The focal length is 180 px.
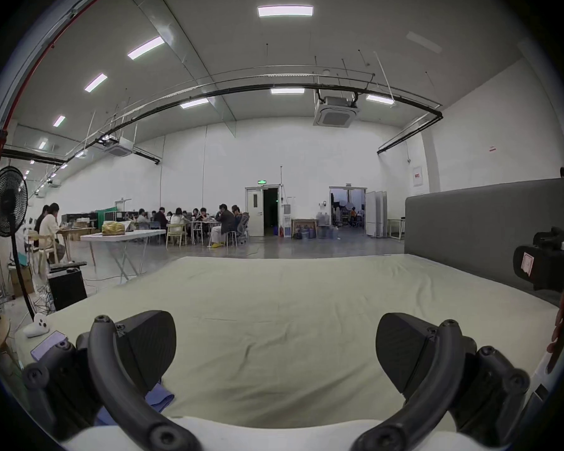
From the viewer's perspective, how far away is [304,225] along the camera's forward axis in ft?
22.951

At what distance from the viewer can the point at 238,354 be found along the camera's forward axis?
34.8cm

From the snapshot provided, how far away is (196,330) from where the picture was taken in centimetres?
42.4

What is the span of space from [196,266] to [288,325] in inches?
34.45

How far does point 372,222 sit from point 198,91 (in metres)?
8.131

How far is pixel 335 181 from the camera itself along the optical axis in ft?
24.117

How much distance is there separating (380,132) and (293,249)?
7299mm

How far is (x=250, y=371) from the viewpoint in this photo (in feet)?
0.965

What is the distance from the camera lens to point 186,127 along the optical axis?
22.975ft

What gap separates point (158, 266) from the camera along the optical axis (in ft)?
9.067

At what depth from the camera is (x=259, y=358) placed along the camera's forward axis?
0.339 metres

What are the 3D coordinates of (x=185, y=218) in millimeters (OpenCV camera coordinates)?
(-3020, -224, 5047)

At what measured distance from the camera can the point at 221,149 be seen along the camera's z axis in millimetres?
7275

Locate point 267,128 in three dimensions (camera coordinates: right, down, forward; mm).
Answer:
(-622, -4327, 7226)

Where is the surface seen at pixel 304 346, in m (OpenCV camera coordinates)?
(0.058, 0.305, 0.382)

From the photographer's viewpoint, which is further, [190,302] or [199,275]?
[199,275]

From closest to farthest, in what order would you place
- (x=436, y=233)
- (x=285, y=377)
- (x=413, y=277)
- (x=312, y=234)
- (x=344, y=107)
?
(x=285, y=377) < (x=413, y=277) < (x=436, y=233) < (x=344, y=107) < (x=312, y=234)

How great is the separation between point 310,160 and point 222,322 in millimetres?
7630

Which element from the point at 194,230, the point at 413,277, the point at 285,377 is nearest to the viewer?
the point at 285,377

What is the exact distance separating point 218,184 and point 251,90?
4799 millimetres

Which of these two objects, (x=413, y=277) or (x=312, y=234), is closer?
(x=413, y=277)

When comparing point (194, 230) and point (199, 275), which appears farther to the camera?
point (194, 230)

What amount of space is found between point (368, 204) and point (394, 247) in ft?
9.383
